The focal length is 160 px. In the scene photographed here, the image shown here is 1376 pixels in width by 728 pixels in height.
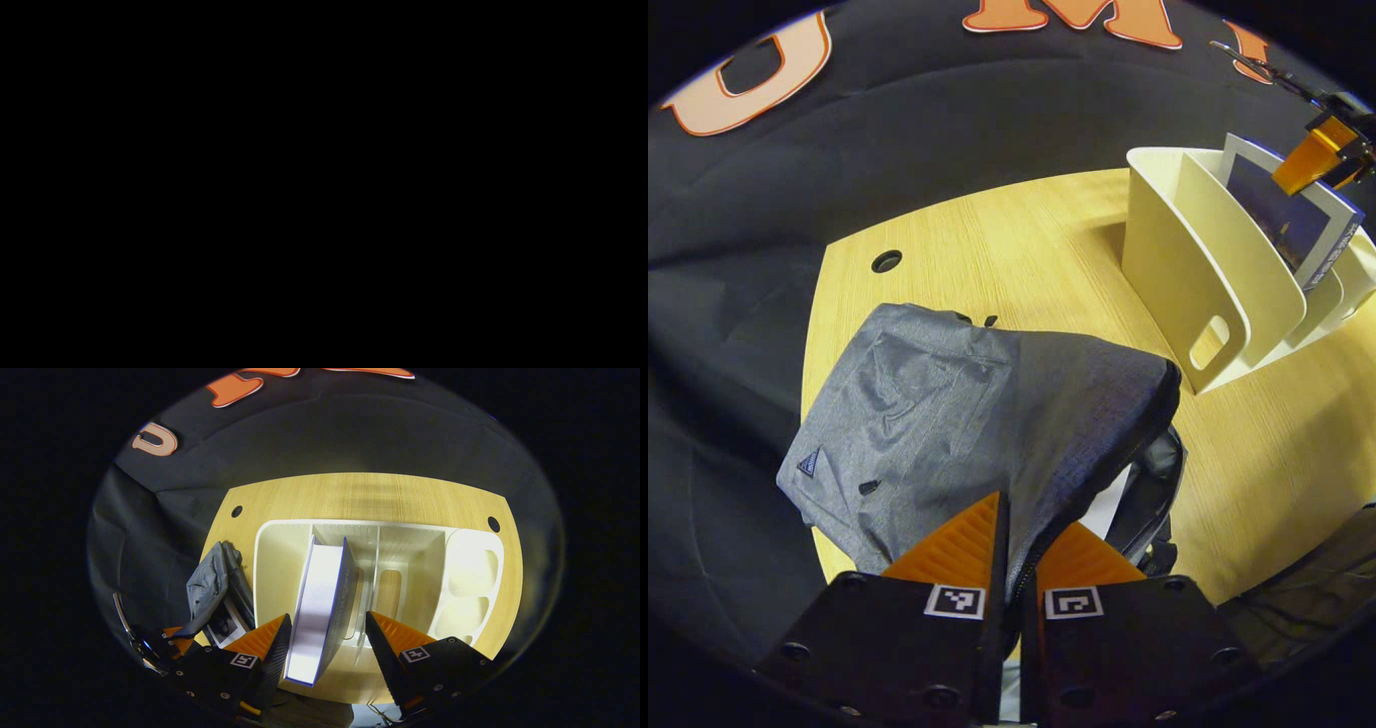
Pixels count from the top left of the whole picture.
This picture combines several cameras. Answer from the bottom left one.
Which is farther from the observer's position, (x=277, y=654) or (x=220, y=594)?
(x=220, y=594)

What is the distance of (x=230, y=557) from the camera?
0.419m

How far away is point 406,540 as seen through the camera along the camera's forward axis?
0.191m

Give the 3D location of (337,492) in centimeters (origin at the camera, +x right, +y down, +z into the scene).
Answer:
(4.4, -17.7, 39.4)

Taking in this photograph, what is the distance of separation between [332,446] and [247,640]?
418 millimetres

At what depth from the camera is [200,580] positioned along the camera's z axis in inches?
16.20

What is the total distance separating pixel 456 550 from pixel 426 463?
30.0 centimetres

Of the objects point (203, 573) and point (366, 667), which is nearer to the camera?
point (366, 667)

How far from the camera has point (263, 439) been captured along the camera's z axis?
0.905ft

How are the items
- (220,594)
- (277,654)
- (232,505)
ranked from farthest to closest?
1. (232,505)
2. (220,594)
3. (277,654)

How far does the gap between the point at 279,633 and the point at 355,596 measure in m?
0.229

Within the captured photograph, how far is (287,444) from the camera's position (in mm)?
302

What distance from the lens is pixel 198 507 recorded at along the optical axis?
0.652 metres

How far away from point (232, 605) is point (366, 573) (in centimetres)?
35.3

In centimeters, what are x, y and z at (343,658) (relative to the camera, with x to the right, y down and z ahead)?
(4.7, 26.3, 27.4)

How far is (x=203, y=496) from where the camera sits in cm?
61.3

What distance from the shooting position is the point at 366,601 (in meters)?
0.301

